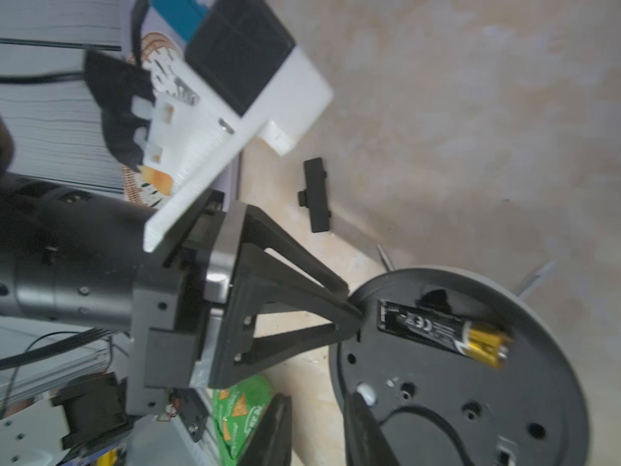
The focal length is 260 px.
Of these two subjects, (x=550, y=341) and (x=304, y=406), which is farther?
(x=304, y=406)

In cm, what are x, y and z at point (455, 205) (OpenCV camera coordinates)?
(8.9, -1.5, 15.8)

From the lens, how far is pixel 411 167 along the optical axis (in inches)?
6.77

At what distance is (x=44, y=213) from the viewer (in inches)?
4.09

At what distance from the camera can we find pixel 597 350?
0.12m

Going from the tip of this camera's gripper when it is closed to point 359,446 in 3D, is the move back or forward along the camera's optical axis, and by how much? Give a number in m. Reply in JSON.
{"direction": "back", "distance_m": 0.027}

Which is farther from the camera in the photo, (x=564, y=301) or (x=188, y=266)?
(x=564, y=301)

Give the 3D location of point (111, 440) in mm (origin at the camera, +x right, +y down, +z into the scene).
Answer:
(-243, 236, 315)

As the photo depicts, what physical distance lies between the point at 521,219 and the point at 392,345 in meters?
0.09

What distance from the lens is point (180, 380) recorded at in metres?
0.10

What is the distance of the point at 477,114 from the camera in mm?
147

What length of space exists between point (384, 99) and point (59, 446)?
444mm

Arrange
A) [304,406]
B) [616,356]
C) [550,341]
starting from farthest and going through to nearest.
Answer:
[304,406] → [616,356] → [550,341]

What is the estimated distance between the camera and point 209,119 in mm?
97

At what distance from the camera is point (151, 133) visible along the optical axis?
110 millimetres

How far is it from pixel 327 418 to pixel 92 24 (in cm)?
55.5

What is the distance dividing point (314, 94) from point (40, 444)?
41.6 centimetres

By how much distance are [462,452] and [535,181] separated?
0.13 metres

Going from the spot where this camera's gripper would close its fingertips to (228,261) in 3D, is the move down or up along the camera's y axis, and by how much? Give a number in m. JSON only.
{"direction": "up", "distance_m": 0.045}

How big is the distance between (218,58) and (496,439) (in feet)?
0.58

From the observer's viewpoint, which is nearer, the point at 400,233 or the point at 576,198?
the point at 576,198

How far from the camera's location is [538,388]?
99 mm

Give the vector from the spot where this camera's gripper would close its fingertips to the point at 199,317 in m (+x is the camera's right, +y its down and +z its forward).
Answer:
(-0.049, -0.025, 0.006)

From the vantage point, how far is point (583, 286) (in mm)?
125

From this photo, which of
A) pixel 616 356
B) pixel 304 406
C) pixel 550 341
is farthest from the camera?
pixel 304 406

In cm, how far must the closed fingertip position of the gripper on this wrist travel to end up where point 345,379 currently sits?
7.2

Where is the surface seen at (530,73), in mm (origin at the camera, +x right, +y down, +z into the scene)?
(111, -75, 132)
